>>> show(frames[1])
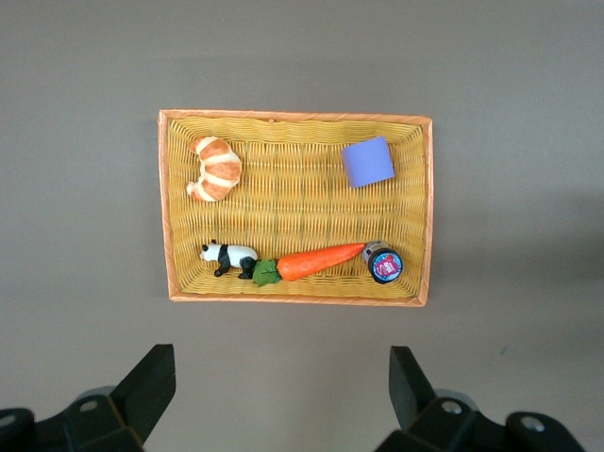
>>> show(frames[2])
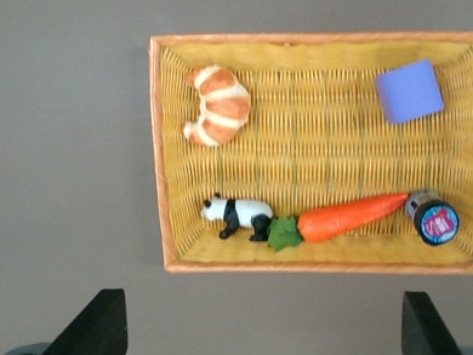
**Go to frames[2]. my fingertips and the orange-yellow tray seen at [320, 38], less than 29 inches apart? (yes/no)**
yes

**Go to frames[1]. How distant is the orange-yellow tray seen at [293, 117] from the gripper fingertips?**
The gap is 17 inches.

